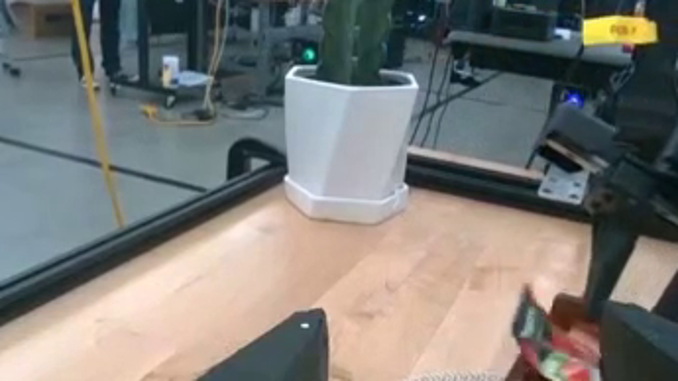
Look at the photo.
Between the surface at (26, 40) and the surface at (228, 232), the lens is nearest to the surface at (228, 232).
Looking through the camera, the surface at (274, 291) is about 50 centimeters away.
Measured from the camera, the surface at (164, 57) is 477 centimeters away.
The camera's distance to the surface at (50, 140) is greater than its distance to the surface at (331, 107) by 296 centimeters.
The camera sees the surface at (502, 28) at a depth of 123 centimeters.
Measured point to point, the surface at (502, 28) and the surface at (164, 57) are 392 centimeters apart.
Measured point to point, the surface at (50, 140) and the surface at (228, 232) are 331 centimeters apart.
